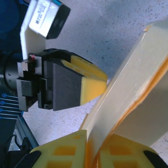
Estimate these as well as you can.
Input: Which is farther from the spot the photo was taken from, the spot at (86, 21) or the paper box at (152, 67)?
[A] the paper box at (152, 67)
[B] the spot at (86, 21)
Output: [B] the spot at (86, 21)
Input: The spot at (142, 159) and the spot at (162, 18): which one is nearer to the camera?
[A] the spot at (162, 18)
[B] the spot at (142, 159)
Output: [B] the spot at (142, 159)
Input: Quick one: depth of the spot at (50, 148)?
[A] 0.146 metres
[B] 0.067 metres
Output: [B] 0.067 metres
